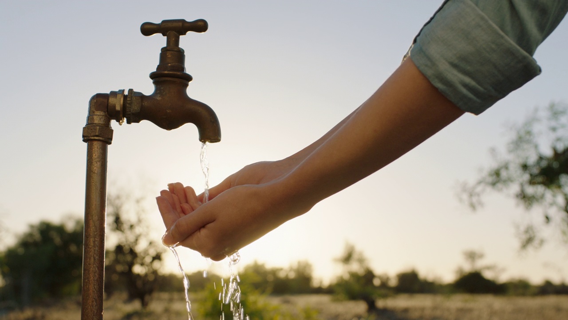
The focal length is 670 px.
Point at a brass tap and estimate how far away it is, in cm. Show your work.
Location: (168, 88)
Endpoints: (168, 20), (168, 129)
Apparent span = 129 − 20 = 109 px
Real span ≈ 11.0 cm
Distance = focal length × real span ÷ apparent span = 670 × 11.0 ÷ 109 = 67.6 cm
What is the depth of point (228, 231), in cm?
54.4
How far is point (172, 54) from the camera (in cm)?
67.3
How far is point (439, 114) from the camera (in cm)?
44.9
